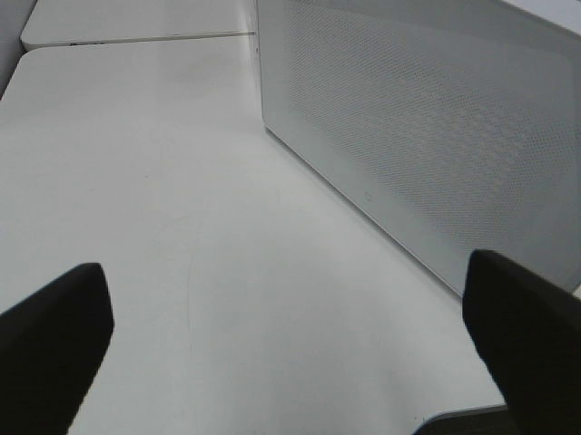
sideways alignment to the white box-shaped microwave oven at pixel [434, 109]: right 104mm
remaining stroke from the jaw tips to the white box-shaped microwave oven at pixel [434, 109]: 210mm
